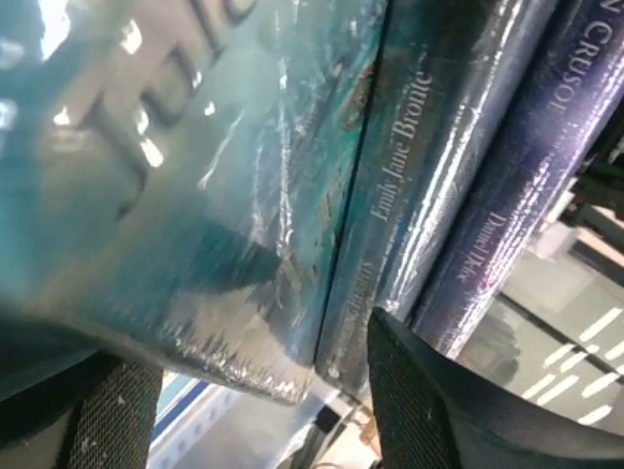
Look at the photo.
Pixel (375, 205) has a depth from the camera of 16 centimetres.
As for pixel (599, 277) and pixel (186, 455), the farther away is pixel (599, 277).
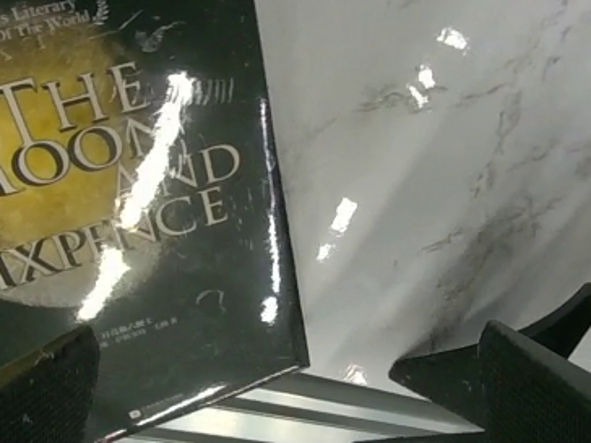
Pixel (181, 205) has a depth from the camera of 24 centimetres.
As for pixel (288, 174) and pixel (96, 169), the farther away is pixel (288, 174).
